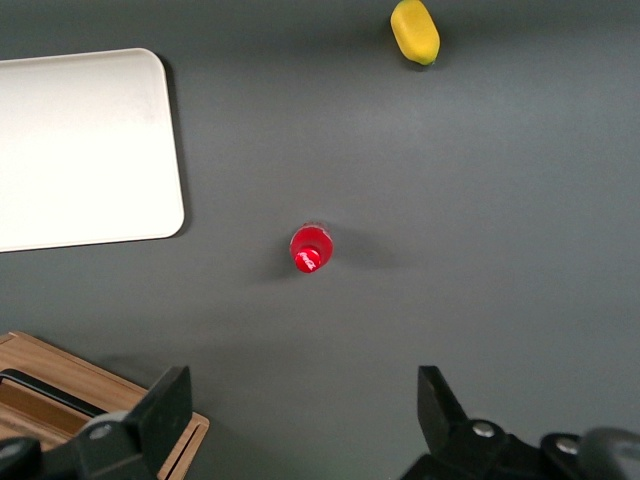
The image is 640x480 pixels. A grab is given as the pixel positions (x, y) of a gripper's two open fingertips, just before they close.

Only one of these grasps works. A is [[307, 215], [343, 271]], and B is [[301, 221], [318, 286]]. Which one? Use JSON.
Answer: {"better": "B", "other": "slips"}

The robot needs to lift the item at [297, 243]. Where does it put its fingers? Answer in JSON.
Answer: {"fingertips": [[287, 258], [333, 248]]}

